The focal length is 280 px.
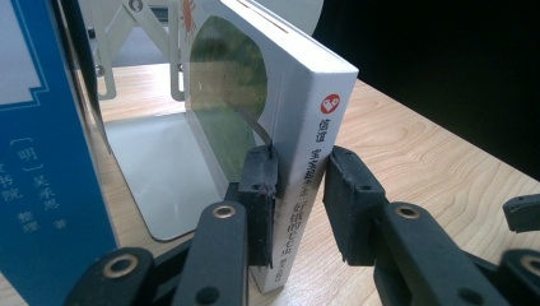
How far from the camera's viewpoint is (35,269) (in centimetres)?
8.2

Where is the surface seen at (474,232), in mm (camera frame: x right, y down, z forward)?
(166, 65, 223)

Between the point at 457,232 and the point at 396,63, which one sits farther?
the point at 396,63

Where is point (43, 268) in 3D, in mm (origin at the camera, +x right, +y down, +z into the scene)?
(-69, 35, 83)

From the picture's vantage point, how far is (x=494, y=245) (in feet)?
0.71

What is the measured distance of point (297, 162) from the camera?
8.6cm

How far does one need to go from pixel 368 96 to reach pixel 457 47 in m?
0.78

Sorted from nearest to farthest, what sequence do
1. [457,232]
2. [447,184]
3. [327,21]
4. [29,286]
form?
[29,286] → [457,232] → [447,184] → [327,21]

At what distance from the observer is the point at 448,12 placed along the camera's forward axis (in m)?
0.94

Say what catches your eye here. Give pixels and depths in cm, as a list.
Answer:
- blue book (43, 158): 6.4 cm
- metal divider plate (166, 172): 20.9 cm
- white book (312, 109): 7.6 cm

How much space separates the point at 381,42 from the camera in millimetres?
1179

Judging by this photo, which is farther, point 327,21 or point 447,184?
point 327,21

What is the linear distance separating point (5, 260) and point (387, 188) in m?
0.25

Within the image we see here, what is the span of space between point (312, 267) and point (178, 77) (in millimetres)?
199

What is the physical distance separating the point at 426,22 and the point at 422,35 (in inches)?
1.71

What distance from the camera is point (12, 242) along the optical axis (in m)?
0.07

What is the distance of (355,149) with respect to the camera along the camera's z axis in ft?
0.94

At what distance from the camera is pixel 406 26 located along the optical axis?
1.07 metres
